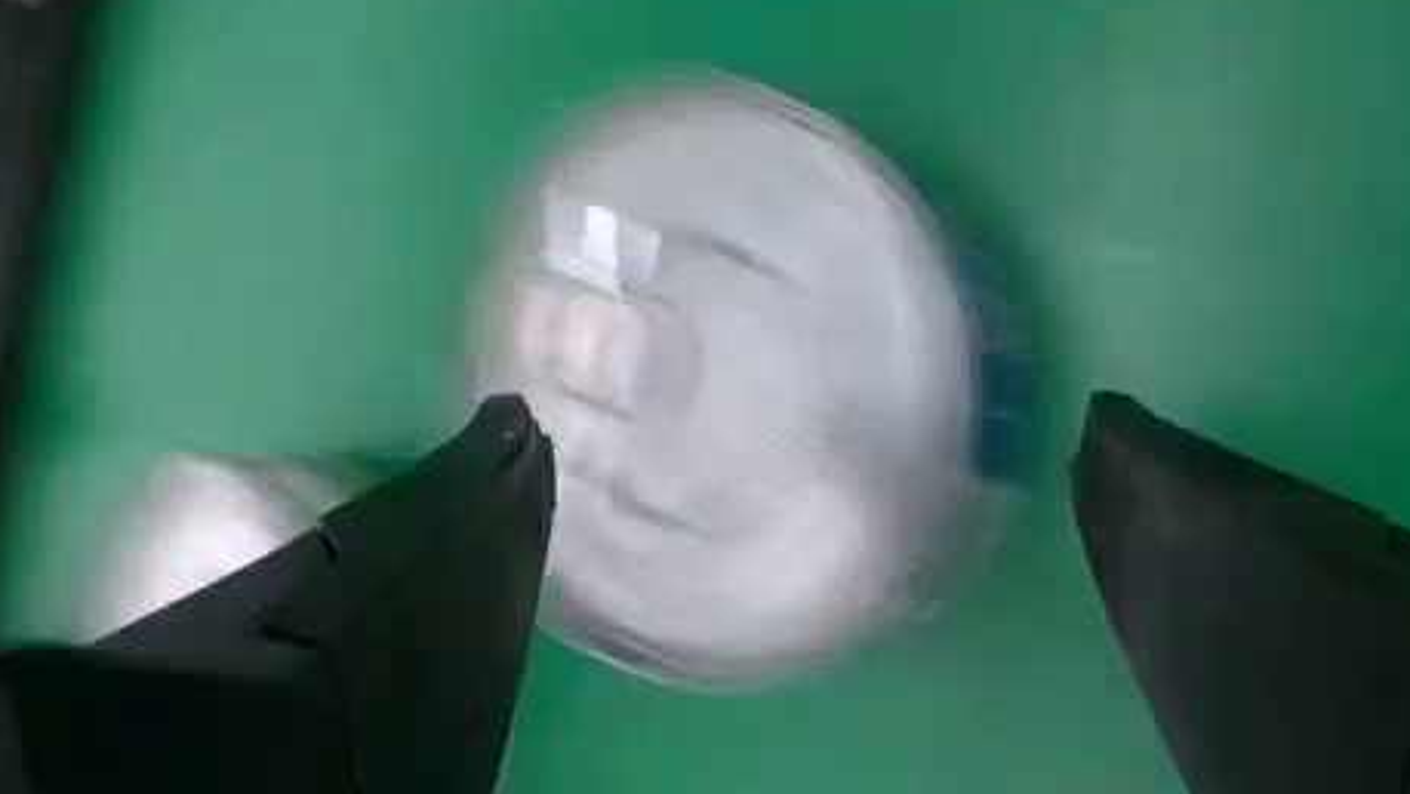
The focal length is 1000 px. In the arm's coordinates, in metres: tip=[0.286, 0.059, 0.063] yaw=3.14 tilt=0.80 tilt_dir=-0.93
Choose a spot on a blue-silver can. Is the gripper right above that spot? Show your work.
Blue-silver can: at (728, 420)
Spot straight below the gripper: (920, 468)
Offset right in the image ≈ -0.028 m
Offset up in the image ≈ 0.008 m
Image right, in the arm's axes = (cos(yaw), sin(yaw)) = (cos(3.14), sin(3.14)) = (-1.000, 0.002)
Image up, in the arm's axes = (-sin(yaw), cos(yaw)) = (-0.002, -1.000)
Move = offset right × image right + offset up × image up = -0.028 × (-1.000, 0.002) + 0.008 × (-0.002, -1.000) = (0.028, -0.008) m
Goal = tip + move = (0.286, 0.059) + (0.028, -0.008) = (0.314, 0.051) m
Length of the move = √(0.028² + (-0.008)²) = 0.029 m
Lined up (within 0.02 m)? 0.029 ≥ 0.02, so no
